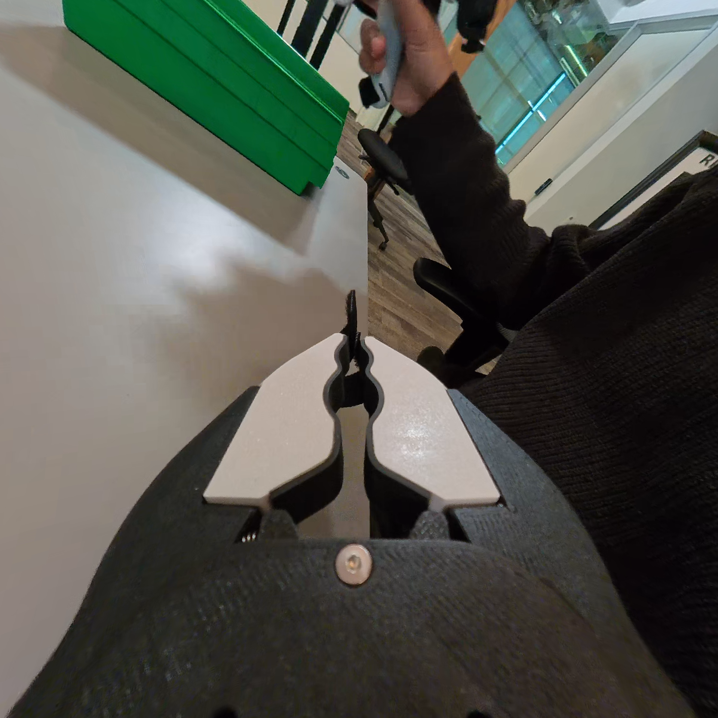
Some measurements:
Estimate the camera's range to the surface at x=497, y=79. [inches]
173.5 inches
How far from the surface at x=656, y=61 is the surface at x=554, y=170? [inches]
36.1 inches
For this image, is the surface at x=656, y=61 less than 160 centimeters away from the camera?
No
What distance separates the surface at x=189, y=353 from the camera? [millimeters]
180 millimeters
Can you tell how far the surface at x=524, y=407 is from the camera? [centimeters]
26.9 centimeters
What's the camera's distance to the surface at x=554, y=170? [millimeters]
2838 millimeters
